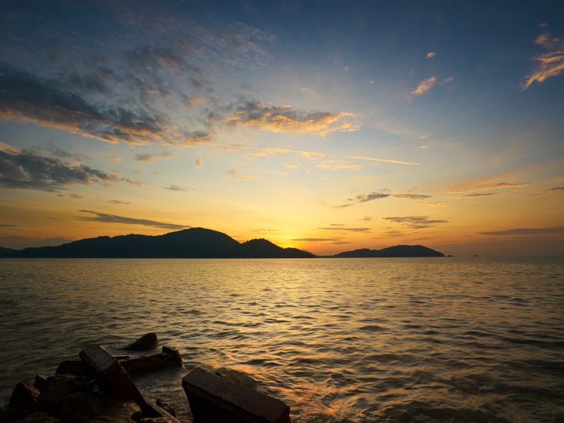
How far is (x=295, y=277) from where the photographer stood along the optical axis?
72237 mm

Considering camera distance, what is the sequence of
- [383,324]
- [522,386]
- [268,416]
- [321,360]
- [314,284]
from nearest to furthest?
[268,416] → [522,386] → [321,360] → [383,324] → [314,284]

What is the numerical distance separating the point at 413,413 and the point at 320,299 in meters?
23.4

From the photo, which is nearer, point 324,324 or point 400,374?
point 400,374

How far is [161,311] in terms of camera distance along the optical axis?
80.1ft

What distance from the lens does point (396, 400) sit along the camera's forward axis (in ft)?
28.4

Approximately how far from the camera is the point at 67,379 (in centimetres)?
739

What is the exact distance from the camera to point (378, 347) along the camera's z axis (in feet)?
45.5

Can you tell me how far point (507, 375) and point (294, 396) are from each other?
7.67m

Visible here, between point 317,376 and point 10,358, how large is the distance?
1318 cm

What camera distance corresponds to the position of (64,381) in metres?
7.27

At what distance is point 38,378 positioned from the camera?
8.57 meters

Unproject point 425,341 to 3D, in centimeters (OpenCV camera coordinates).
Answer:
(720, 654, 1452)

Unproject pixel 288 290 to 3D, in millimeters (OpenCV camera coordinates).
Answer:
(1013, 11195, 41227)

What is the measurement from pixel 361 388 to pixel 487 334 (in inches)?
403

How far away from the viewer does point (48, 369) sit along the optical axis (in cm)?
1178

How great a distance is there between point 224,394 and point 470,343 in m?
13.2

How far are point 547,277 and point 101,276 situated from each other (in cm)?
9057

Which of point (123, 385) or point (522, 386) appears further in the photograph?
point (522, 386)

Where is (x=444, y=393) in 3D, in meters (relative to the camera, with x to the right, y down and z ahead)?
(5.04, 5.65, 8.98)

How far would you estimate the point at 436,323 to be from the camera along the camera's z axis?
720 inches

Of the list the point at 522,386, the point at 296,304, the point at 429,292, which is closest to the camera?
the point at 522,386

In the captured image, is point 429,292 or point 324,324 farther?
point 429,292
